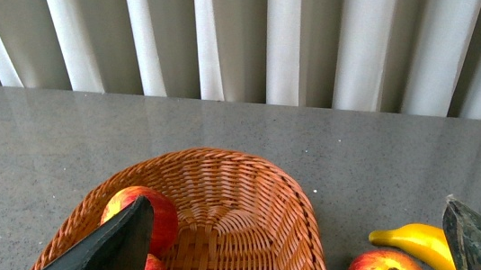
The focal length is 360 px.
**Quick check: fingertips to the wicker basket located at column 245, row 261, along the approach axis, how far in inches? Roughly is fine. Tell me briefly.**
7 inches or so.

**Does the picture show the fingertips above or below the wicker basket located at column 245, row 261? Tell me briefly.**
In the picture, the fingertips are above the wicker basket located at column 245, row 261.

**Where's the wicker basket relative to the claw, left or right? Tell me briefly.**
I'm going with left.

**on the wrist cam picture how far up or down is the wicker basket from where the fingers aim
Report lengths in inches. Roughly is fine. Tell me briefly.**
Should be 9 inches down.

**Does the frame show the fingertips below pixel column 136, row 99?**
Yes.

